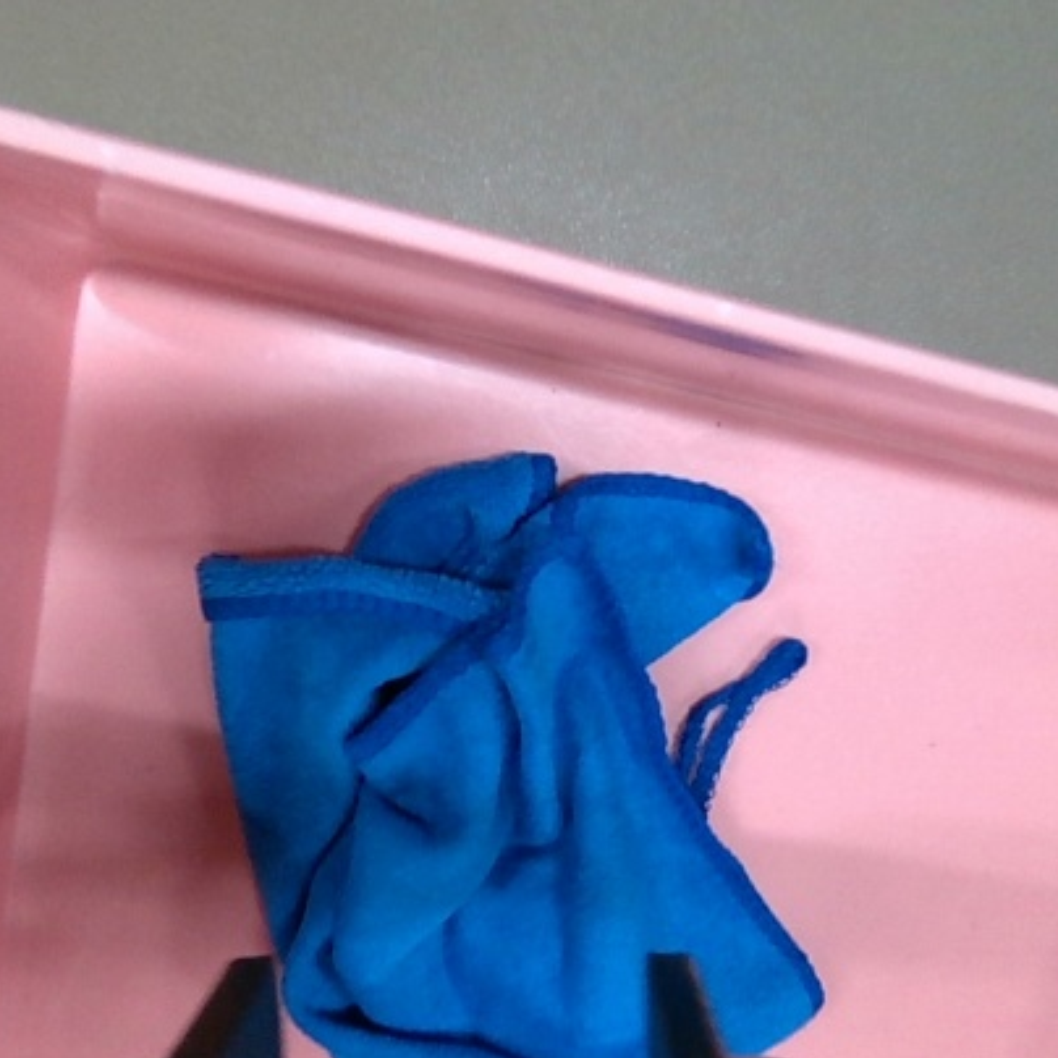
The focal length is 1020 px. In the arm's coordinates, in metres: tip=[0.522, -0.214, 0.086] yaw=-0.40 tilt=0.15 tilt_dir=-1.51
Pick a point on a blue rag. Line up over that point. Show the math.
Blue rag: at (472, 813)
Spot straight below the gripper: (455, 849)
Gap right in the picture ≈ 0.004 m
Gap up in the picture ≈ 0.008 m
Picture right, in the arm's axes = (cos(yaw), sin(yaw)) = (cos(-0.40), sin(-0.40)) = (0.921, -0.389)
Picture up, in the arm's axes = (-sin(yaw), cos(yaw)) = (0.389, 0.921)
Move = gap right * picture right + gap up * picture up = 0.004 * (0.921, -0.389) + 0.008 * (0.389, 0.921) = (0.007, 0.006) m
New position = tip + move = (0.522, -0.214) + (0.007, 0.006) = (0.529, -0.208) m
Distance to move = sqrt(0.007^2 + 0.006^2) = 0.009 m
Lined up already (within 0.02 m)? 0.009 < 0.02, so yes
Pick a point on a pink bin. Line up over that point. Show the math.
Pink bin: at (24, 365)
Spot straight below the gripper: (455, 849)
Gap right in the picture ≈ -0.081 m
Gap up in the picture ≈ 0.101 m
Picture right, in the arm's axes = (cos(yaw), sin(yaw)) = (cos(-0.40), sin(-0.40)) = (0.921, -0.389)
Picture up, in the arm's axes = (-sin(yaw), cos(yaw)) = (0.389, 0.921)
Move = gap right * picture right + gap up * picture up = -0.081 * (0.921, -0.389) + 0.101 * (0.389, 0.921) = (-0.035, 0.125) m
New position = tip + move = (0.522, -0.214) + (-0.035, 0.125) = (0.487, -0.089) m
Distance to move = sqrt((-0.035)^2 + 0.125^2) = 0.130 m
Lined up already (within 0.02 m)? 0.130 >= 0.02, so no
